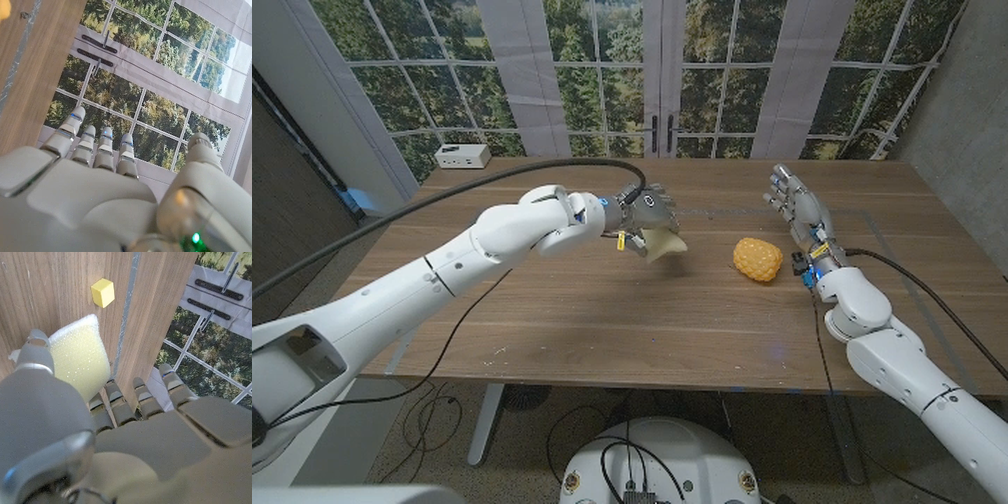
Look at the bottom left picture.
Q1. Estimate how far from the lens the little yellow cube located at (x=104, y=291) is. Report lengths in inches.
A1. 9.0

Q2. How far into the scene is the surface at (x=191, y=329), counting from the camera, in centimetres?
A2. 52.8

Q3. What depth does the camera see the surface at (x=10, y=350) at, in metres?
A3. 0.183

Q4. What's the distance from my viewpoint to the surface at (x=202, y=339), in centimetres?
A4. 51.7

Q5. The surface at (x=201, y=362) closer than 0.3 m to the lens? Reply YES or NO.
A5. NO.

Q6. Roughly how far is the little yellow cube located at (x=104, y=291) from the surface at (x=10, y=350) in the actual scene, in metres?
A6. 0.151

